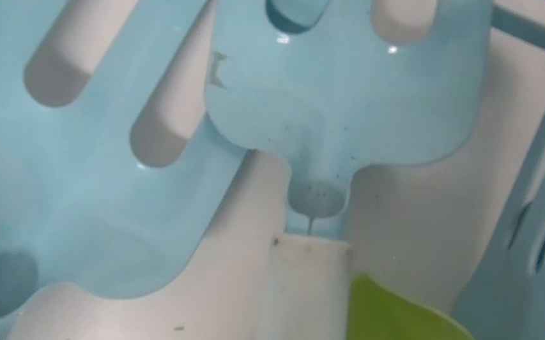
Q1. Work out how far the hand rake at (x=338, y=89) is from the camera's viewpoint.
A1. 10.0 centimeters

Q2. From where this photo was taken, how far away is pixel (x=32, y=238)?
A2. 9.4 centimeters

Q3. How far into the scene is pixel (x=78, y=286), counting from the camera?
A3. 10.5 centimeters

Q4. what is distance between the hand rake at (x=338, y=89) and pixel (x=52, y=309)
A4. 8.7 centimeters

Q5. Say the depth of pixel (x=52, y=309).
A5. 10.8 centimeters

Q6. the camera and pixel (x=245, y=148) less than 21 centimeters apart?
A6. yes

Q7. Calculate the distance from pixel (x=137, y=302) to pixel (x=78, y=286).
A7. 1.5 centimeters

